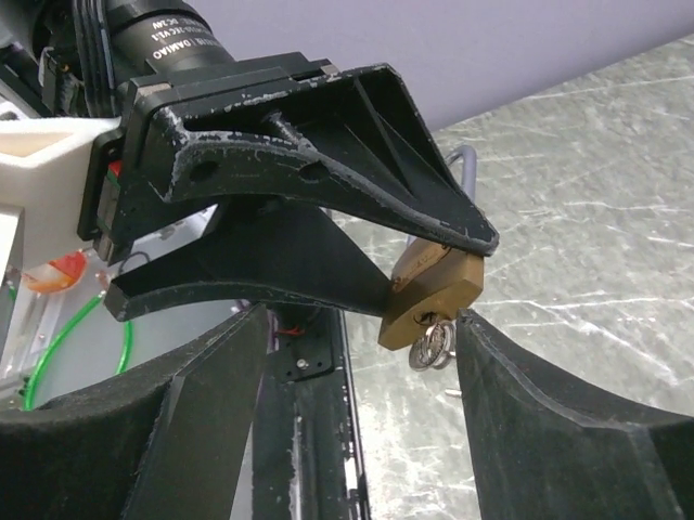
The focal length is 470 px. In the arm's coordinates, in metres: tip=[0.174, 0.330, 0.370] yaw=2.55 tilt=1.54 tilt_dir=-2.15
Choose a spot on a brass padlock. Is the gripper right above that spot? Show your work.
Brass padlock: pixel (437, 275)
Going straight down, the gripper lands at: (503, 517)
Gap right in the picture ≈ 0.021 m (measured parallel to the ground, though from here the point appears left of the landing spot)
Gap up in the picture ≈ 0.030 m
Picture right, in the arm's axes = (cos(yaw), sin(yaw)) = (cos(2.55), sin(2.55)) = (-0.830, 0.558)
Picture up, in the arm's axes = (-sin(yaw), cos(yaw)) = (-0.558, -0.830)
Move = gap right × picture right + gap up × picture up = 0.021 × (-0.830, 0.558) + 0.030 × (-0.558, -0.830) = (-0.034, -0.013) m
Goal = tip + move = (0.174, 0.330) + (-0.034, -0.013) = (0.140, 0.317) m
Length of the move = √((-0.034)² + (-0.013)²) = 0.036 m
Lined up (within 0.02 m)? 0.036 ≥ 0.02, so no
